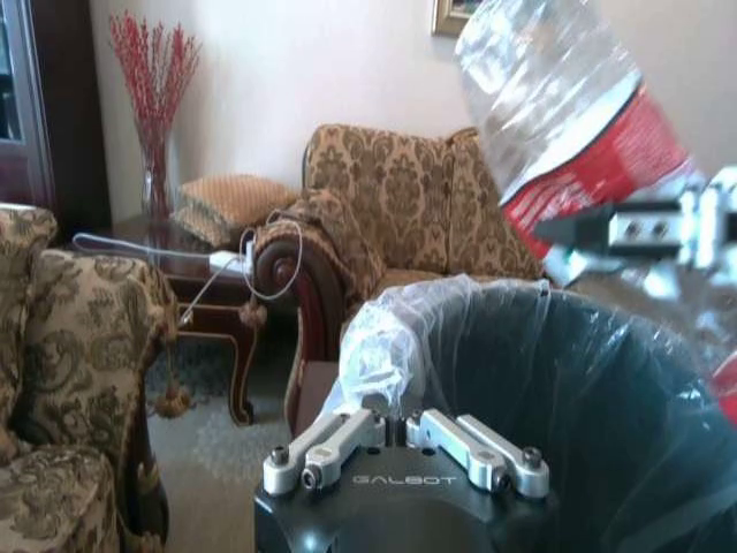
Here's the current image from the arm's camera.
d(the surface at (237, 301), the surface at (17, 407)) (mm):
724
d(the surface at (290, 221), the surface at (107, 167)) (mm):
1435
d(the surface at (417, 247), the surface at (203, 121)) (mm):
1323
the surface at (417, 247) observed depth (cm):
194.3
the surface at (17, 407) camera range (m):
0.768
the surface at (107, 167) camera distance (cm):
213.1
